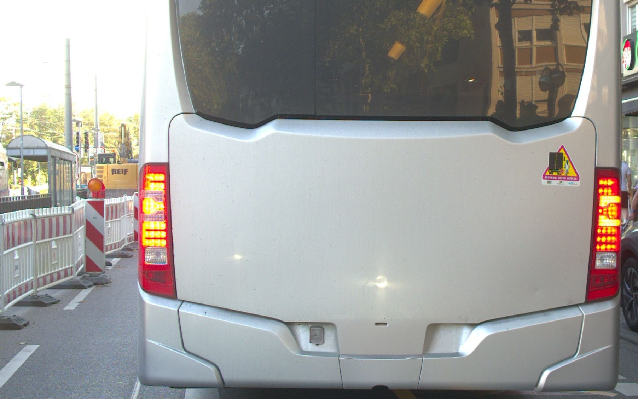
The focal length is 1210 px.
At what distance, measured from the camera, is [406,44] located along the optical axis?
6.07m

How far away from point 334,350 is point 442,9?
1789 millimetres

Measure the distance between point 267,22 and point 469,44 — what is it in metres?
1.02

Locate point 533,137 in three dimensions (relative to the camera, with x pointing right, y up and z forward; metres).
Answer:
(1.08, 0.31, 6.12)

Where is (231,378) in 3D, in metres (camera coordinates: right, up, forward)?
(-0.44, -0.89, 6.10)

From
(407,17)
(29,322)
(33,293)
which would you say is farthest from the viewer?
(33,293)

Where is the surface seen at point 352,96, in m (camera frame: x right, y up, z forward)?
(0.17, 0.51, 6.07)

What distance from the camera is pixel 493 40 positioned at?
6.07 metres

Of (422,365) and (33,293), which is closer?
(422,365)

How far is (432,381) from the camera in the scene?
6.10 metres

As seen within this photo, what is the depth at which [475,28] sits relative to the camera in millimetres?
6088

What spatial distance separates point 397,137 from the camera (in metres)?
6.04

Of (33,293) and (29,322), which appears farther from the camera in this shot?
(33,293)

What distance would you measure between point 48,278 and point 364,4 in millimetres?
9267

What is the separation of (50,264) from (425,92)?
933cm

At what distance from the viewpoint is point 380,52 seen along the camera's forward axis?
606cm

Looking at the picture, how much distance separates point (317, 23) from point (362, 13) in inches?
9.0

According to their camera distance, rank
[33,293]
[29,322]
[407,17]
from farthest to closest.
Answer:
1. [33,293]
2. [29,322]
3. [407,17]

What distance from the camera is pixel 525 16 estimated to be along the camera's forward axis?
19.9 feet

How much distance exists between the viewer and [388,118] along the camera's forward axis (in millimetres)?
6030

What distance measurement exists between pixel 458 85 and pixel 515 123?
35 cm

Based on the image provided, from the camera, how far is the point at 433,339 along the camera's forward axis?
6.13 metres
